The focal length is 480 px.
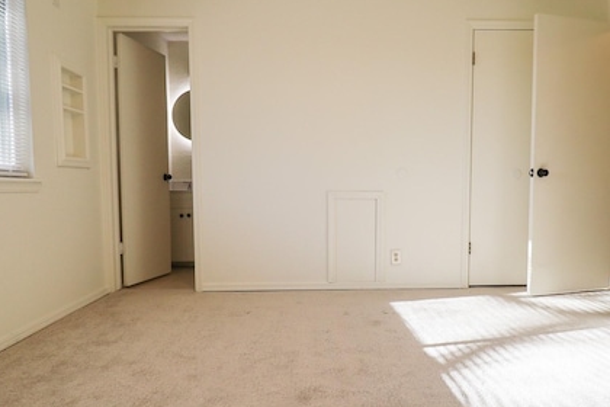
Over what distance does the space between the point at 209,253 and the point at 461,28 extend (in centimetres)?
260

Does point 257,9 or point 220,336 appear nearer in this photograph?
point 220,336

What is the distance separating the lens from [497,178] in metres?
3.78

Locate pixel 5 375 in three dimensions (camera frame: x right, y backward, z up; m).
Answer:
(-1.30, -2.13, -0.75)

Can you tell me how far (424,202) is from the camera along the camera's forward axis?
148 inches

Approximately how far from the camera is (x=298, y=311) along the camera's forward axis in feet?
10.2

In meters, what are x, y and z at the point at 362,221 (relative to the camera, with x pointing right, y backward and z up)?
(0.46, -3.79, -0.15)

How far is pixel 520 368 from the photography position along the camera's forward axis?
6.75 ft

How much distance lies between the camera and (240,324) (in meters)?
2.85

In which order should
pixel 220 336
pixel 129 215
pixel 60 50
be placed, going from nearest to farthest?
1. pixel 220 336
2. pixel 60 50
3. pixel 129 215

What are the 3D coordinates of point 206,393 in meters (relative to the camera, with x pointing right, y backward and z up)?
(-0.38, -1.89, -0.75)

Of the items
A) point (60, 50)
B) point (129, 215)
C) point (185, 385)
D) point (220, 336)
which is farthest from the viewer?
point (129, 215)

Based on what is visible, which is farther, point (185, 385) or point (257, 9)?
point (257, 9)

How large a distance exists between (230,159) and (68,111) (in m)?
1.13

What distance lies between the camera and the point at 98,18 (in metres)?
3.79

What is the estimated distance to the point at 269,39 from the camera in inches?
148

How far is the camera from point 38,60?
2.97m

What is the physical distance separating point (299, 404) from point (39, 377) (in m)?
1.17

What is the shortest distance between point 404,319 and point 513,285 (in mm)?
1415

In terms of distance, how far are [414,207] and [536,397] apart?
2137 millimetres

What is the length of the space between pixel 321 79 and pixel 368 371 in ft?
7.83

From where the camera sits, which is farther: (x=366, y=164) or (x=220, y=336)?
(x=366, y=164)

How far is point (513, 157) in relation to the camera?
12.4 feet
